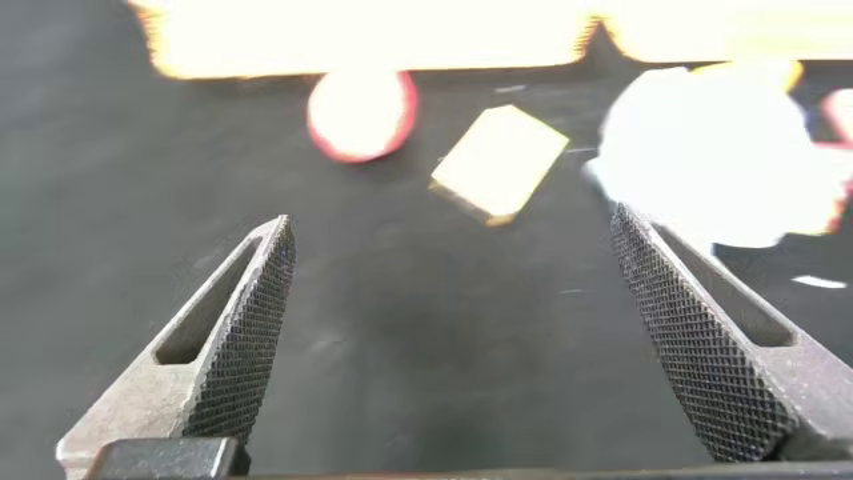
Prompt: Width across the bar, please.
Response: Probably around 80mm.

